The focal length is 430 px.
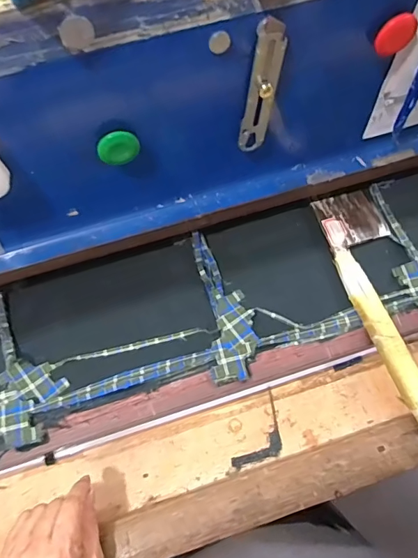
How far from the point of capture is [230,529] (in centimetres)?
43.8

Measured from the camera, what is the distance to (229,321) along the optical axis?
526 mm

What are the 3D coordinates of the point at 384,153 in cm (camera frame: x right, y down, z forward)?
(22.6, -16.1, 55.1)

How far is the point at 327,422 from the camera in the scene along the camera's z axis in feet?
1.67

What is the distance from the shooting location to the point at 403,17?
1.246 ft

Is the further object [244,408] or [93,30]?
[244,408]

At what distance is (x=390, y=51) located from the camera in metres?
0.41

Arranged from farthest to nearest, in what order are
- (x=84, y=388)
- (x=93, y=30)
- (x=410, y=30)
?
(x=84, y=388)
(x=410, y=30)
(x=93, y=30)

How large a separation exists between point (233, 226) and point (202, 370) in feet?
0.67

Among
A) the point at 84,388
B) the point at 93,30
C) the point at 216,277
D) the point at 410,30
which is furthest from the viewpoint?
the point at 216,277

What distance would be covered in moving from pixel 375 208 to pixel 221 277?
0.23 meters

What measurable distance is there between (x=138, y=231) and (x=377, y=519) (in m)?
1.35

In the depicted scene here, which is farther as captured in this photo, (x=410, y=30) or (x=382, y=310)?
(x=382, y=310)

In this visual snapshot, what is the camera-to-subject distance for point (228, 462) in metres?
0.49

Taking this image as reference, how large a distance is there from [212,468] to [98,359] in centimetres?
18.5

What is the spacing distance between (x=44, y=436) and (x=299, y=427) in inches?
11.58

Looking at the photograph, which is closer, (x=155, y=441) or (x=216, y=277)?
(x=155, y=441)

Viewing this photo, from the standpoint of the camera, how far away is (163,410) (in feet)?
1.63

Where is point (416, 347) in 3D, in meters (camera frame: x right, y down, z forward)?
(0.266, 0.087, 0.548)

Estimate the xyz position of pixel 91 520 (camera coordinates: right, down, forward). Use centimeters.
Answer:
(-11.4, 23.4, 41.5)

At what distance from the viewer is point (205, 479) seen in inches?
19.28

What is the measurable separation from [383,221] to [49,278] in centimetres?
45.5

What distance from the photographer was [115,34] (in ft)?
1.04
